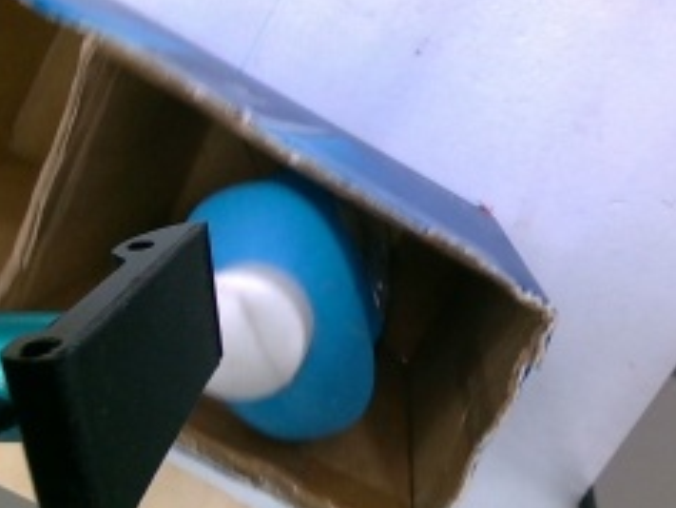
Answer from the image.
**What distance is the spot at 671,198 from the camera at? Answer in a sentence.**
The spot at 671,198 is at a depth of 12.6 inches.

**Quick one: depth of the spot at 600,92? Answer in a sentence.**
The camera is separated from the spot at 600,92 by 12.3 inches.

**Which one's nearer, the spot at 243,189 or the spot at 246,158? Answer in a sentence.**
In this photo, of the spot at 243,189 and the spot at 246,158, the one closer to the camera is the spot at 243,189.

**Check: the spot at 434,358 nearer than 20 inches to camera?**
Yes

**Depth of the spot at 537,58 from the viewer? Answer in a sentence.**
The distance between the lens and the spot at 537,58 is 12.3 inches.

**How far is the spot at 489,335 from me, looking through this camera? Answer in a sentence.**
The depth at the spot at 489,335 is 8.9 inches.

